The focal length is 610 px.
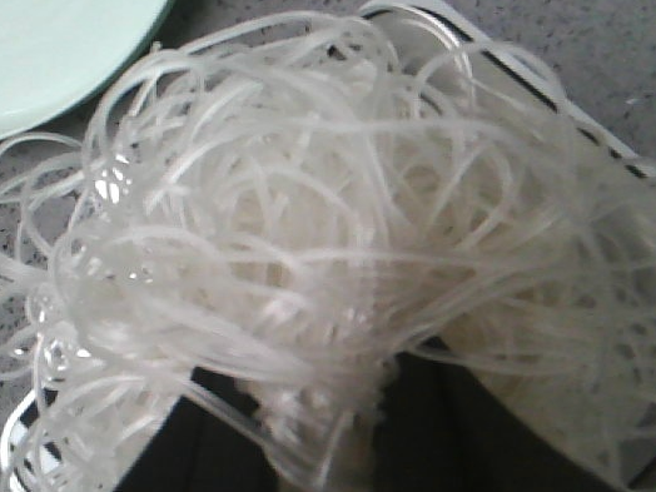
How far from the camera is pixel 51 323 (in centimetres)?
14.5

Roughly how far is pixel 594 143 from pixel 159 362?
0.138m

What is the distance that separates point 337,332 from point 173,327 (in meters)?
0.029

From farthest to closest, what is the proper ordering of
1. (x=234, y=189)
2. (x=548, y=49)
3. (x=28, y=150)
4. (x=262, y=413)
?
(x=28, y=150)
(x=548, y=49)
(x=234, y=189)
(x=262, y=413)

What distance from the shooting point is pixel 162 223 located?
0.393ft

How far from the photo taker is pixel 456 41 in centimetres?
19.1

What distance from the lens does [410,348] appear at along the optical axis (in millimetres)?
105

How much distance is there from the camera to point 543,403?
144 mm

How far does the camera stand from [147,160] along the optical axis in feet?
0.433

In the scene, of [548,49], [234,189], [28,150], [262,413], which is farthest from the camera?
[28,150]

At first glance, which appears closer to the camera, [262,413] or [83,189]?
[262,413]

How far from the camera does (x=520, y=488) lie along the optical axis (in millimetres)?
75

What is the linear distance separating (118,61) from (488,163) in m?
0.131

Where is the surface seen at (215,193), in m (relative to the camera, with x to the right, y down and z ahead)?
(-0.022, -0.010, 0.118)

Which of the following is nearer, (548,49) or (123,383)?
(123,383)

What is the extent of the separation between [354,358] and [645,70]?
0.154 meters

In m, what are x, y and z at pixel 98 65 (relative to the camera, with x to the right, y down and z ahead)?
(-0.081, -0.063, 0.214)

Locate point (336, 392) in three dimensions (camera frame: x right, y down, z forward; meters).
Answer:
(0.001, 0.023, 0.096)

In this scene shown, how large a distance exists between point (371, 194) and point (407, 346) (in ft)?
0.095

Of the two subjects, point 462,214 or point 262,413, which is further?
point 462,214

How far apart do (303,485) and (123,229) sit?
0.059 m

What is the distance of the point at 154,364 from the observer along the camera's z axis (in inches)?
4.38

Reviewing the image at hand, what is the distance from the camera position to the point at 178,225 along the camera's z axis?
0.118 m
